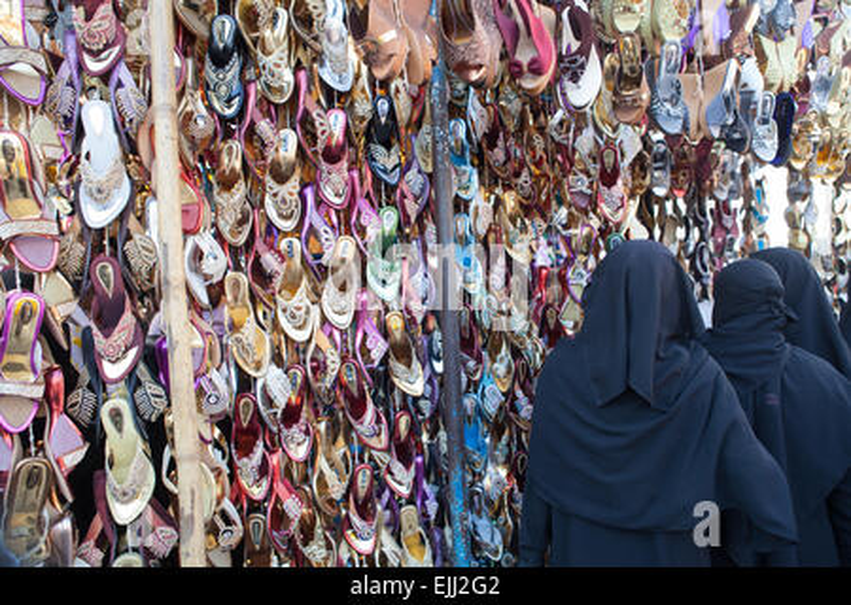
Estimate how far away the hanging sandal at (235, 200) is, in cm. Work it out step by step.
Endpoints: (226, 140), (238, 248)
Physical size ≈ 17.4 cm
Size in the image = √((238 − 226)² + (248 − 140)²) = 109 px
Focal length ≈ 750 px
Distance = focal length × physical size / size in the image = 750 × 17.4 / 109 = 119.7 cm
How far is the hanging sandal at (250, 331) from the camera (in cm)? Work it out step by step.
Endpoints: (225, 276), (261, 376)
Physical size ≈ 17.2 cm
Size in the image = √((261 − 225)² + (376 − 276)²) = 106 px
Distance = focal length × physical size / size in the image = 750 × 17.2 / 106 = 121.7 cm
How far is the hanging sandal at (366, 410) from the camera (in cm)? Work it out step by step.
Endpoints: (342, 363), (384, 451)
Physical size ≈ 17.5 cm
Size in the image = √((384 − 342)² + (451 − 363)²) = 98 px
Distance = focal length × physical size / size in the image = 750 × 17.5 / 98 = 133.9 cm
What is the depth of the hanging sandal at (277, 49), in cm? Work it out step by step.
Endpoints: (273, 7), (281, 104)
Physical size ≈ 16.0 cm
Size in the image = √((281 − 273)² + (104 − 7)²) = 97 px
Distance = focal length × physical size / size in the image = 750 × 16.0 / 97 = 123.7 cm
